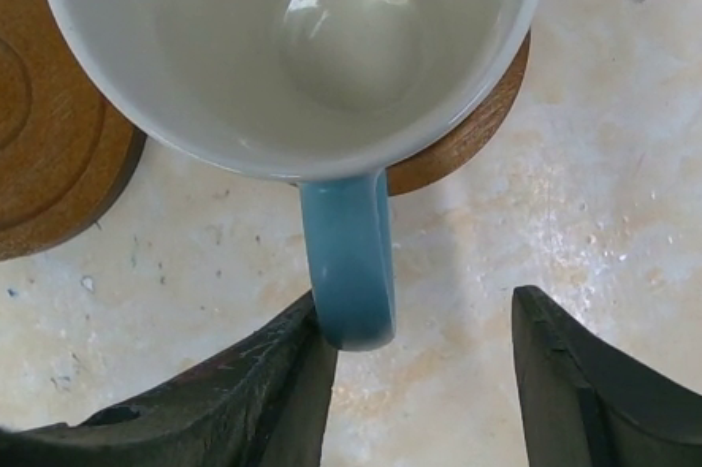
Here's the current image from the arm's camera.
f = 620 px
Q1. Want the brown disc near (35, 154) farther from the image centre? Push it from which side, right or left?
a: right
b: left
A1. a

Q2. Should someone who says the brown disc appears left of the gripper in the wrist camera view be corrected?
a: no
b: yes
A2. a

